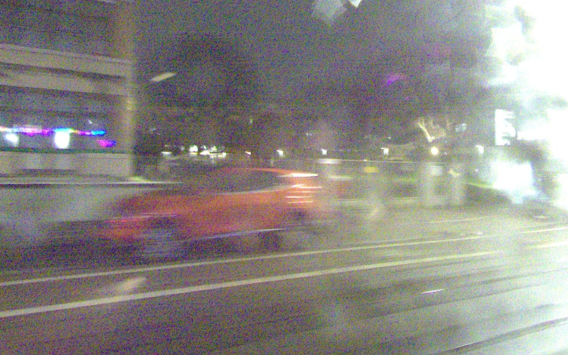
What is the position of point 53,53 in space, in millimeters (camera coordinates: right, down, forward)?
(-9923, -5113, 19427)

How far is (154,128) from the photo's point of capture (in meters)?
49.9

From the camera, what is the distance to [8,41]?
738 inches

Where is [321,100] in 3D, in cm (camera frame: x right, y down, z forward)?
(290, -565, 3471)

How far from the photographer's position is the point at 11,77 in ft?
61.4

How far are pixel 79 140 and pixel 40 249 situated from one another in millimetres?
13157

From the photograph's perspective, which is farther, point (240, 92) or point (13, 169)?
point (240, 92)

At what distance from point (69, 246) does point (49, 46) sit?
1383cm

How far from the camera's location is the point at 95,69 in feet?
66.5

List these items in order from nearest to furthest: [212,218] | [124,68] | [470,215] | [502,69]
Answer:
[212,218] < [470,215] < [502,69] < [124,68]

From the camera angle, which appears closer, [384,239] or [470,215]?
[384,239]

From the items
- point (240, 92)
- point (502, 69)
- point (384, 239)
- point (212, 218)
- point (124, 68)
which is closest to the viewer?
point (212, 218)

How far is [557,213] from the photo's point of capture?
597 inches

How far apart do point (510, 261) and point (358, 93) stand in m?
22.8

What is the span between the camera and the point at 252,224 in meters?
8.62

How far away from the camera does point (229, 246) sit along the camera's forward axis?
9.06 meters

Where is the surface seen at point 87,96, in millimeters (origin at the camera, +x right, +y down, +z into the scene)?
(-8929, -3550, 20559)

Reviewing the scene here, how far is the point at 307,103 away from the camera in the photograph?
35466 millimetres

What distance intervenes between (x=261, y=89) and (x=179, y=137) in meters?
10.7

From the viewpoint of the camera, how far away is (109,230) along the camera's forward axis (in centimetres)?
770

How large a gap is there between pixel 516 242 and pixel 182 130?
161 feet

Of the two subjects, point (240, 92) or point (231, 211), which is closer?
point (231, 211)

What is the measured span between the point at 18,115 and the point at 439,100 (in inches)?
773
